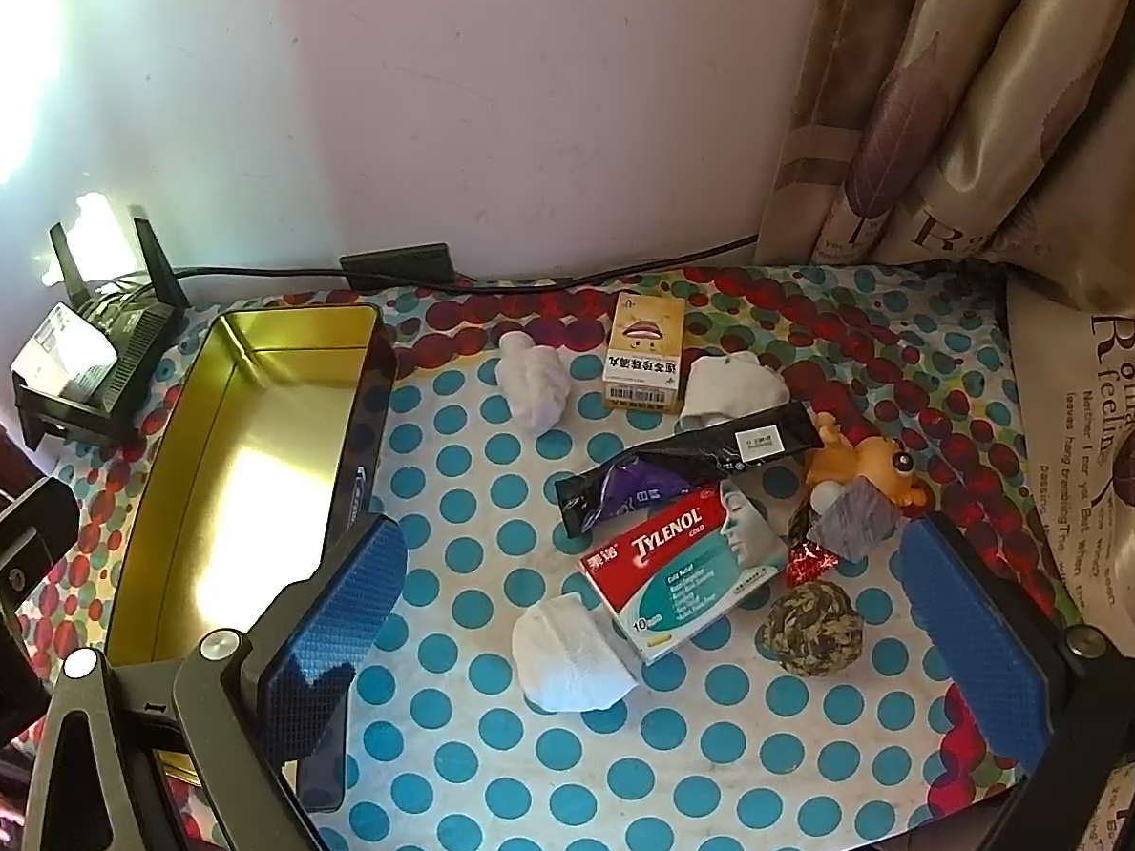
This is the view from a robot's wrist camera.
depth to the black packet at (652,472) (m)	0.338
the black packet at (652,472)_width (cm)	3.5
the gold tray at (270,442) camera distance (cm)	35.5
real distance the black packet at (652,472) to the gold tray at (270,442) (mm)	276
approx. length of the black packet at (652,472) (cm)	16.0
